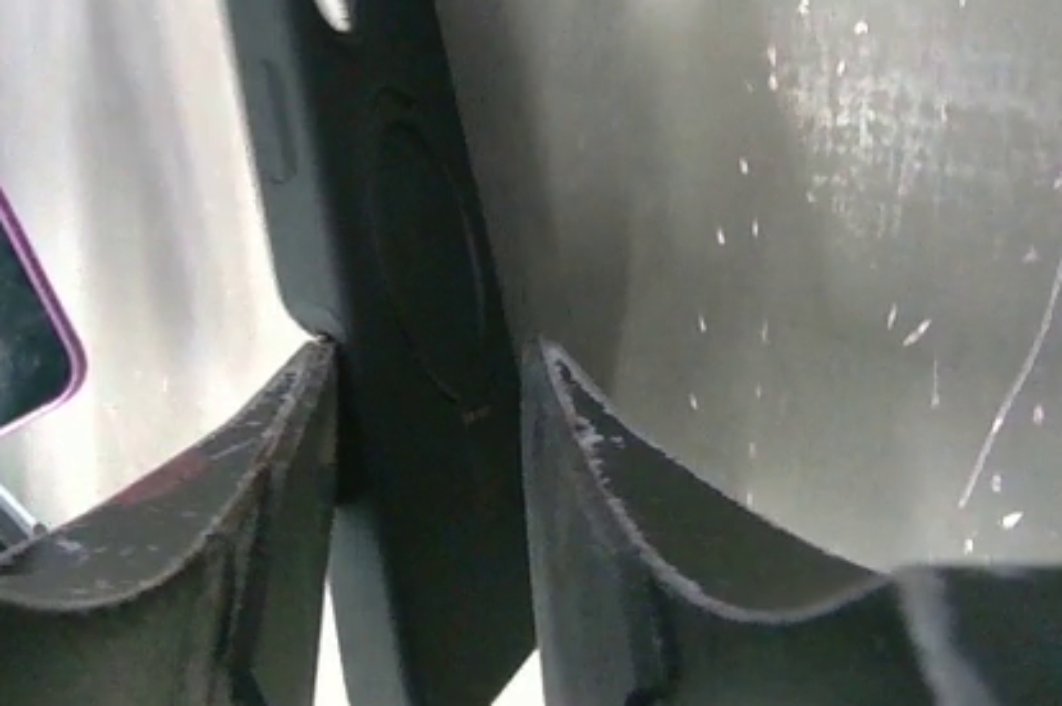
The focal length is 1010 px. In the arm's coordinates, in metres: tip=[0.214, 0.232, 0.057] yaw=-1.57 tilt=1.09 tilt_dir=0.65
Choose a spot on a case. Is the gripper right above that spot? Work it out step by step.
Case: pixel (369, 295)
Going straight down, the gripper lands at: (645, 322)
Offset right in the picture ~ -0.010 m
Offset up in the picture ~ 0.010 m
Picture right, in the arm's axes = (cos(yaw), sin(yaw)) = (cos(-1.57), sin(-1.57)) = (0.001, -1.000)
Picture up, in the arm's axes = (-sin(yaw), cos(yaw)) = (1.000, 0.001)
Move = offset right * picture right + offset up * picture up = -0.010 * (0.001, -1.000) + 0.010 * (1.000, 0.001) = (0.010, 0.010) m
Goal = tip + move = (0.214, 0.232) + (0.010, 0.010) = (0.224, 0.242) m
Length of the move = sqrt(0.010**2 + 0.010**2) = 0.014 m
Lined up (within 0.02 m)? 0.014 < 0.02, so yes
